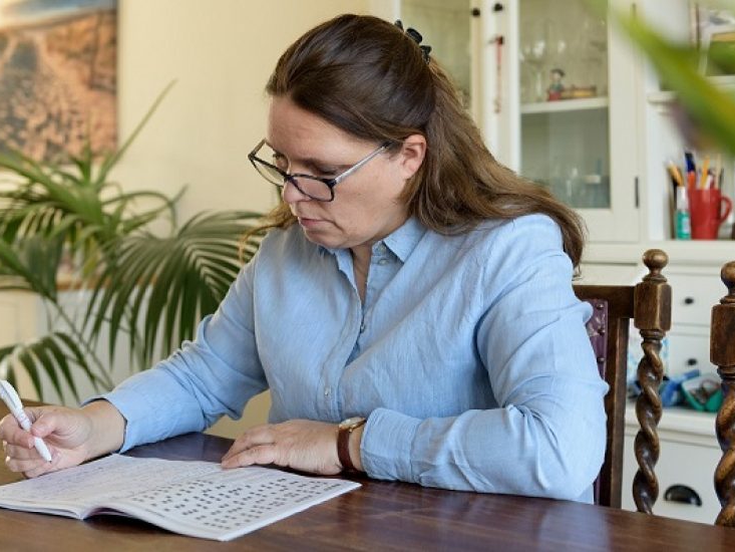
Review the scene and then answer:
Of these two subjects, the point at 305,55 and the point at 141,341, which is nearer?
the point at 305,55

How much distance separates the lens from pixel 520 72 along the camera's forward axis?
2.76 metres

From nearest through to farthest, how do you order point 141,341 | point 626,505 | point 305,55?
point 305,55 → point 626,505 → point 141,341

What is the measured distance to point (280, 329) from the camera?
1.47m

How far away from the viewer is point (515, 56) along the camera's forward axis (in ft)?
8.92

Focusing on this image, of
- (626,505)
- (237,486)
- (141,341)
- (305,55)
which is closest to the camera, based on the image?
(237,486)

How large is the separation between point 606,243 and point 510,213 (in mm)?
1329

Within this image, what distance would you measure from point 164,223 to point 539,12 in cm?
169

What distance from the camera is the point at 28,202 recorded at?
3248mm

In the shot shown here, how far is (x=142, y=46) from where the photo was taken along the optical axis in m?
3.88

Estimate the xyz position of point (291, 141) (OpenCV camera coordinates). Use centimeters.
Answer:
(-10, -18, 136)

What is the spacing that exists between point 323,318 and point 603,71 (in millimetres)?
1481

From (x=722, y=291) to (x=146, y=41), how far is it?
93.3 inches

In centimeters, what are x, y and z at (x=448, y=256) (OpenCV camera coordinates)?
(11, -3, 137)

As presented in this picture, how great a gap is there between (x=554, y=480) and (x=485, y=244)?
33cm

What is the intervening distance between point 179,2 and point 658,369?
2831mm

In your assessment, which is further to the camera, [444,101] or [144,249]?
[144,249]

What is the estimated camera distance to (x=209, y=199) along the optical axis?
3649 mm

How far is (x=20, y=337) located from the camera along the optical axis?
351 cm

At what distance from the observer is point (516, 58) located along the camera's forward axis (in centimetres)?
272

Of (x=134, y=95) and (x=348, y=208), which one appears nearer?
(x=348, y=208)

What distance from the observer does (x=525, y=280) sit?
4.16 feet

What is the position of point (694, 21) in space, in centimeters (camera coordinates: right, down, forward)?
(81, -63, 256)
